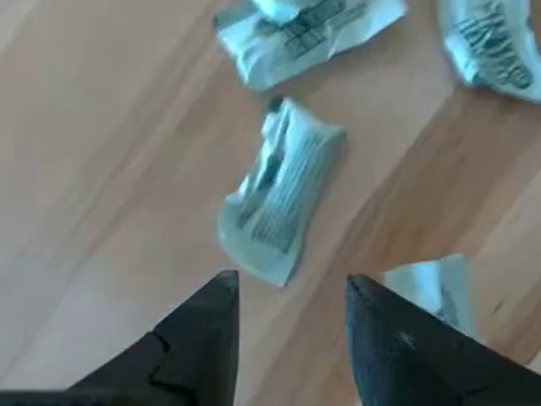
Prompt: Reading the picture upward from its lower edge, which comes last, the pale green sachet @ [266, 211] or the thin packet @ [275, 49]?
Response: the thin packet

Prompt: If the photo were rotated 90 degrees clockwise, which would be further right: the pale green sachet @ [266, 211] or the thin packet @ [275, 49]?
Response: the thin packet

